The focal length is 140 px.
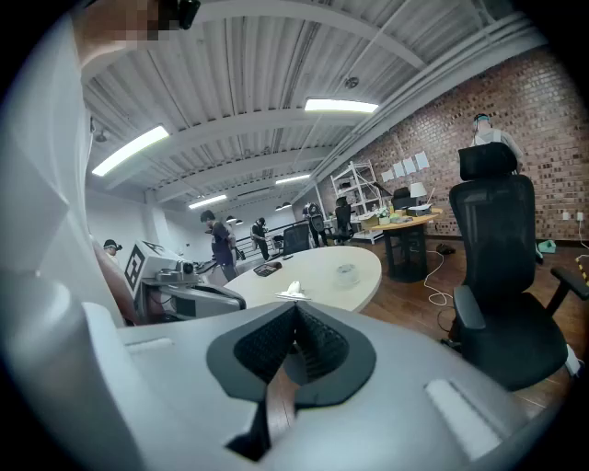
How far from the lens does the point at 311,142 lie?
3.328 metres

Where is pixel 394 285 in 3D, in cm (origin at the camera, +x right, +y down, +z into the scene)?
(118.8, 63.1, 141.1)

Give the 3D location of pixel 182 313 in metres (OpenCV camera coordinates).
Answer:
(-0.122, 0.087, 0.114)

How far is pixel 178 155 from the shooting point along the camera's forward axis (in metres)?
2.187

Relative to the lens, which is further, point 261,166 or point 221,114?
point 261,166

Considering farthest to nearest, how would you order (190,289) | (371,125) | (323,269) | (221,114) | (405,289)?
(371,125)
(221,114)
(405,289)
(323,269)
(190,289)

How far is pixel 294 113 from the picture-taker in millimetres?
1988

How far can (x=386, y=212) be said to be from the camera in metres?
1.339

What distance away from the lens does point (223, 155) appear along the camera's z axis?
9.405 ft

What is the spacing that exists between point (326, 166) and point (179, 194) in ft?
15.238

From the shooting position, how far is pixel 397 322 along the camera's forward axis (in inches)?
36.79

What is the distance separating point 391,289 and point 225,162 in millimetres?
4339

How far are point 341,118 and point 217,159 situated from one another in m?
2.984

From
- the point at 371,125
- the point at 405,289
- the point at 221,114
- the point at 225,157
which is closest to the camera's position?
the point at 405,289

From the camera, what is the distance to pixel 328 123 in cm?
227.5

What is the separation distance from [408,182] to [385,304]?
2.423 meters

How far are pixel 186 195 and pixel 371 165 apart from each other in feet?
18.527

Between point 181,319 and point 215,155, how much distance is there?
3721 mm

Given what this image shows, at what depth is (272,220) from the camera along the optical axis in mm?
5051

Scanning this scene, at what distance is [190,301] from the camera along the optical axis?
119 millimetres

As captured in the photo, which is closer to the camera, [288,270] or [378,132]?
[288,270]

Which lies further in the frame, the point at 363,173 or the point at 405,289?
the point at 363,173

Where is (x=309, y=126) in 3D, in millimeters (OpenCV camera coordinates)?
(315, -2368, 2635)
